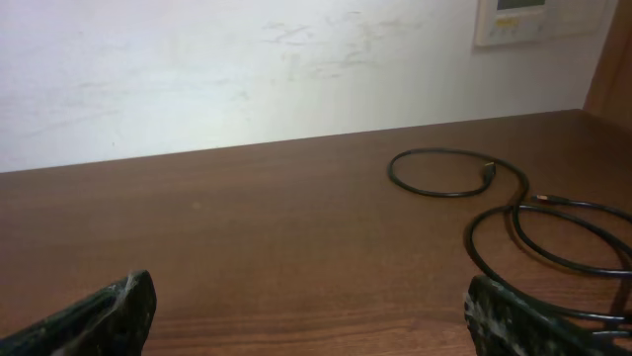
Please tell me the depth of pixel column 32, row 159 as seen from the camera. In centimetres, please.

62.1

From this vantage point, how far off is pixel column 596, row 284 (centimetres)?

28.5

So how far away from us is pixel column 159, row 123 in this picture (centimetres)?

60.1

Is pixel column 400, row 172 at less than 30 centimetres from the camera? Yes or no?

No

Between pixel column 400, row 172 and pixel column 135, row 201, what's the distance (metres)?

0.405

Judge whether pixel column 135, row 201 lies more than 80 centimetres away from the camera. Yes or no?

No

